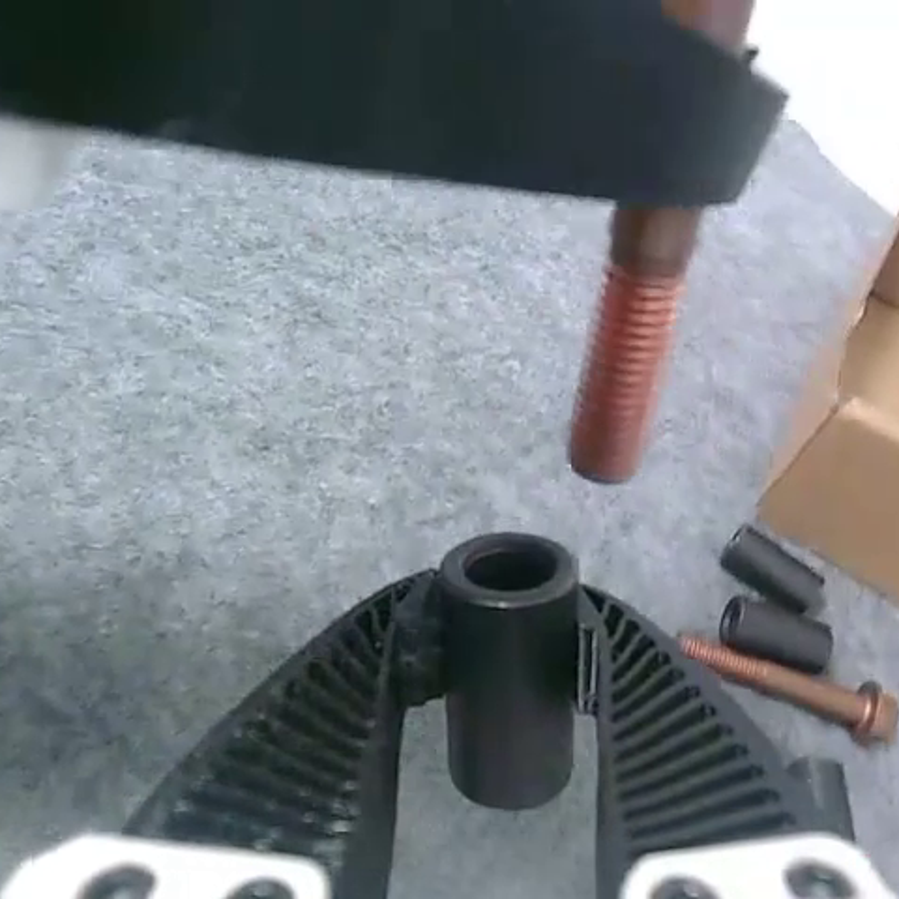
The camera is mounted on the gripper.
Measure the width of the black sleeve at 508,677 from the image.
That'd be about 1.9 centimeters.
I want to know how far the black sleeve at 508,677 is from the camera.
Its depth is about 11.7 centimeters.
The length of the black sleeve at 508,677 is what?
Estimated 4.2 centimeters.
